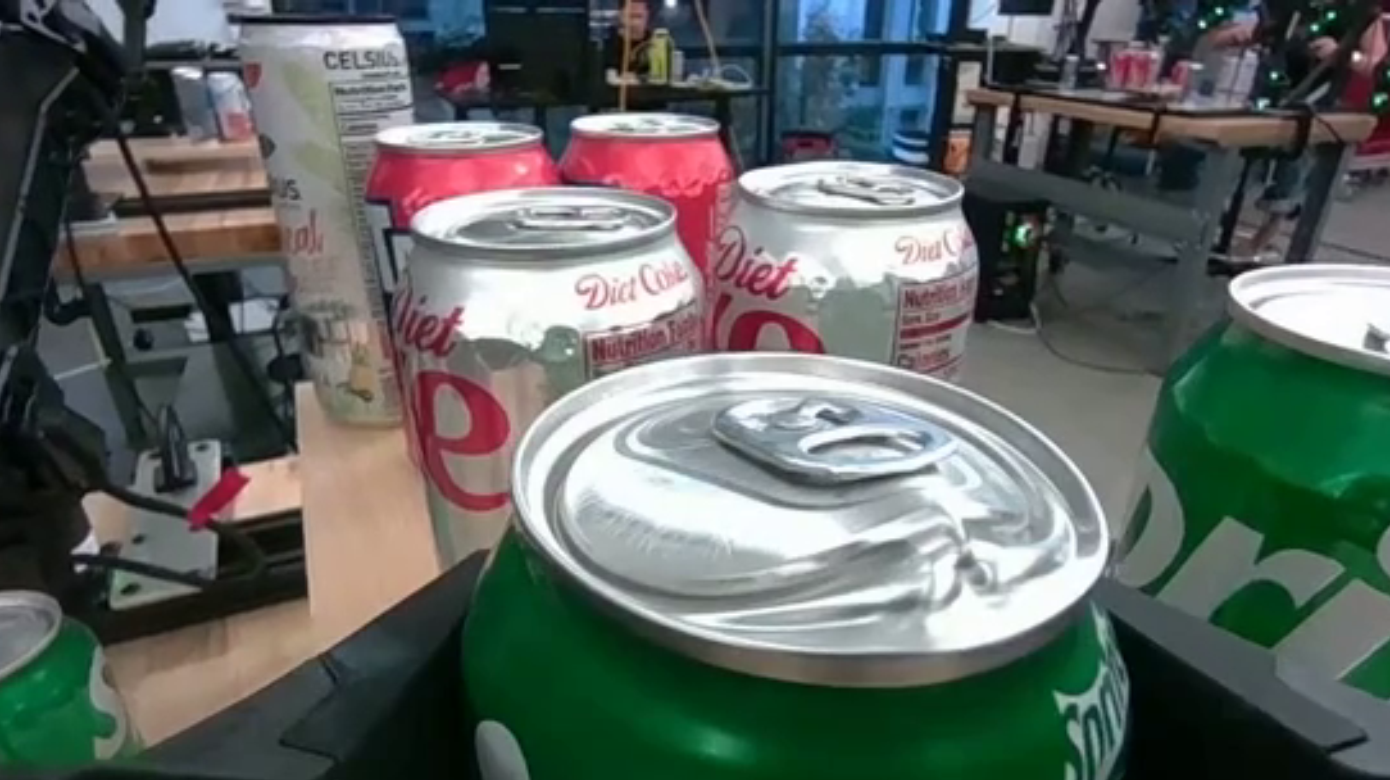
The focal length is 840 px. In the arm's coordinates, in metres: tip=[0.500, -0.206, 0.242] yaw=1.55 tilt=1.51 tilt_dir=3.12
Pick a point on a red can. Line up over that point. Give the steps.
Red can: pixel (444, 157)
Where the gripper would land: (792, 593)
Gap right in the image ≈ -0.094 m
Gap up in the image ≈ 0.180 m
Image right, in the arm's axes = (cos(yaw), sin(yaw)) = (cos(1.55), sin(1.55)) = (0.021, 1.000)
Image up, in the arm's axes = (-sin(yaw), cos(yaw)) = (-1.000, 0.021)
Move = gap right · image right + gap up · image up = -0.094 · (0.021, 1.000) + 0.180 · (-1.000, 0.021) = (-0.182, -0.090) m
New position = tip + move = (0.500, -0.206) + (-0.182, -0.090) = (0.318, -0.296) m
Distance to move = √((-0.182)² + (-0.090)²) = 0.203 m
Lined up to begin with (within 0.02 m)? 0.203 ≥ 0.02, so no
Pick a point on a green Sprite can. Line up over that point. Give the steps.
Green Sprite can: pixel (798, 670)
Where the gripper would land: (792, 593)
Gap right in the image ≈ -0.004 m
Gap up in the image ≈ -0.045 m
Image right, in the arm's axes = (cos(yaw), sin(yaw)) = (cos(1.55), sin(1.55)) = (0.021, 1.000)
Image up, in the arm's axes = (-sin(yaw), cos(yaw)) = (-1.000, 0.021)
Move = gap right · image right + gap up · image up = -0.004 · (0.021, 1.000) + (-0.045) · (-1.000, 0.021) = (0.045, -0.005) m
New position = tip + move = (0.500, -0.206) + (0.045, -0.005) = (0.545, -0.211) m
Distance to move = √(0.045² + (-0.005)²) = 0.045 m
Lined up to begin with (within 0.02 m)? 0.045 ≥ 0.02, so no
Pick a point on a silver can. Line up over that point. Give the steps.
Silver can: pixel (845, 260)
Where the gripper would land: (792, 593)
Gap right in the image ≈ 0.019 m
Gap up in the image ≈ 0.092 m
Image right, in the arm's axes = (cos(yaw), sin(yaw)) = (cos(1.55), sin(1.55)) = (0.021, 1.000)
Image up, in the arm's axes = (-sin(yaw), cos(yaw)) = (-1.000, 0.021)
Move = gap right · image right + gap up · image up = 0.019 · (0.021, 1.000) + 0.092 · (-1.000, 0.021) = (-0.092, 0.021) m
New position = tip + move = (0.500, -0.206) + (-0.092, 0.021) = (0.408, -0.185) m
Distance to move = √((-0.092)² + 0.021²) = 0.094 m
Lined up to begin with (within 0.02 m)? 0.094 ≥ 0.02, so no
